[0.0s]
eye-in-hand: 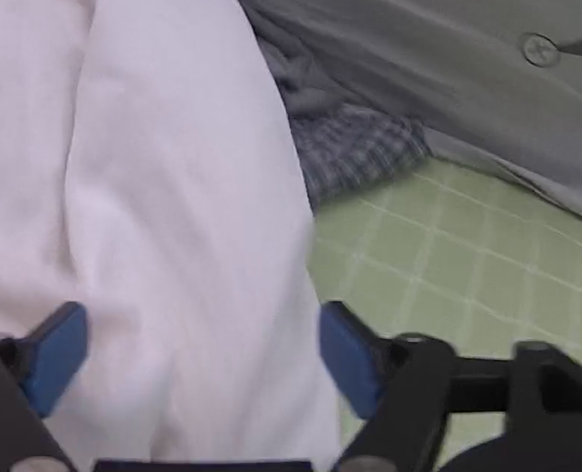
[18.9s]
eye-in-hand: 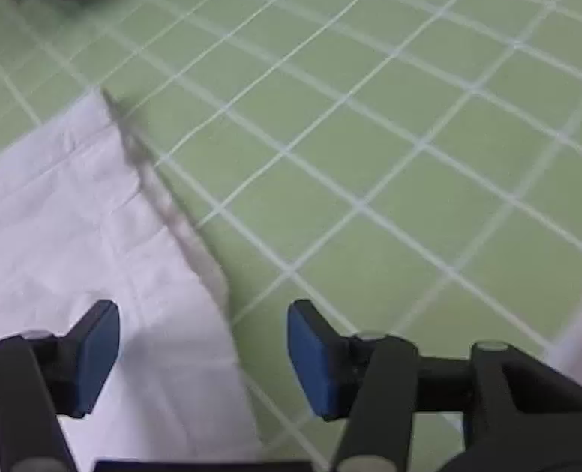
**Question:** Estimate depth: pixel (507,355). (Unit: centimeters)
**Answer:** 9.1

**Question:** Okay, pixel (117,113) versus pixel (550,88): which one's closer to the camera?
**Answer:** pixel (550,88)

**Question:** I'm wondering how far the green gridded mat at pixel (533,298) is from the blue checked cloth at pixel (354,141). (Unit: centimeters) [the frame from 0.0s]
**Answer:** 15.7

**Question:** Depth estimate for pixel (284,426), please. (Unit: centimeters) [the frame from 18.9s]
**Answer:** 17.7

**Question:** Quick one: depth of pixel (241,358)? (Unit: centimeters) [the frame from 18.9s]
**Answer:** 19.4

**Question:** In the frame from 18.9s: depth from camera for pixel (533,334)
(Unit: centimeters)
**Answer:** 17.2

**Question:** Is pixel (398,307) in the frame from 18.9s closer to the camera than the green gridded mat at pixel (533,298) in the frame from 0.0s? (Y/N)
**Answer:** Y

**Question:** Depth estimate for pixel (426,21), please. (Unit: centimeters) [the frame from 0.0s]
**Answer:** 35.3

